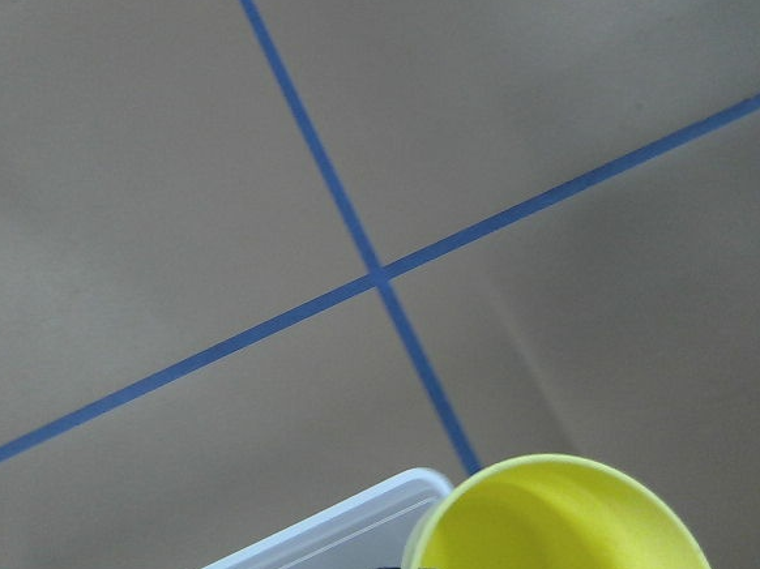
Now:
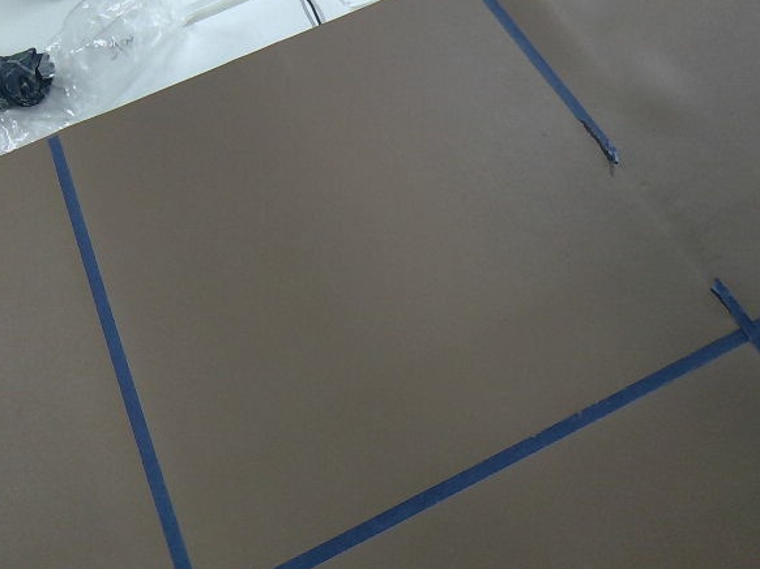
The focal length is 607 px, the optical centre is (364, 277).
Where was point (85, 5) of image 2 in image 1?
out of view
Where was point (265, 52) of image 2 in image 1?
out of view
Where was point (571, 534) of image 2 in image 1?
[694, 228]
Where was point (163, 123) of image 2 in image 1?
out of view
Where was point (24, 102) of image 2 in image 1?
out of view
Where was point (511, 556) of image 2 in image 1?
[631, 246]
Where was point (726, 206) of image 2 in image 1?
out of view
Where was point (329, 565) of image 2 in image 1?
[448, 253]
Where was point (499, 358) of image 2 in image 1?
[624, 73]
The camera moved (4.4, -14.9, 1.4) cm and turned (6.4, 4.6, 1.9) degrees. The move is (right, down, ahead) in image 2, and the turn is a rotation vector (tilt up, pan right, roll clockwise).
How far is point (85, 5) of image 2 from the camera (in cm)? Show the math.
Match in image 1: out of view, so can't triangulate
Estimated depth ≈ 66.8 cm
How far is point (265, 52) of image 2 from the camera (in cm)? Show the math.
Match in image 1: out of view, so can't triangulate
Estimated depth ≈ 53.8 cm
